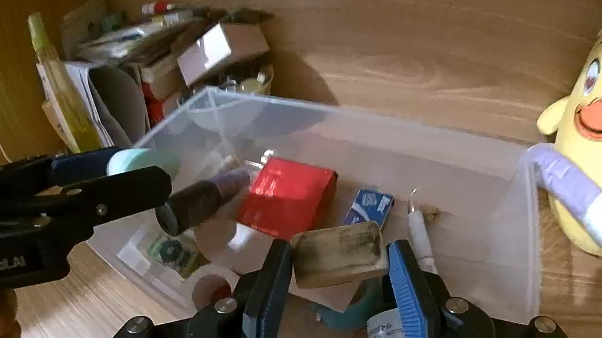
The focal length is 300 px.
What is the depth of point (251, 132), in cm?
24.7
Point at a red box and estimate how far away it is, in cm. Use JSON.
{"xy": [290, 197], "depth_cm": 20.9}
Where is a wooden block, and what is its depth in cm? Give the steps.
Pixel: (342, 254)
Edges: (334, 227), (343, 283)
Apparent size = sqrt((343 - 334)^2 + (283 - 227)^2) = 57 px
Real size ≈ 2.5 cm
Distance = focal length * real size / apparent size = 300 * 2.5 / 57 = 13.2 cm
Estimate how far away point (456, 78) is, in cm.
26.8
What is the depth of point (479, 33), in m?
0.231
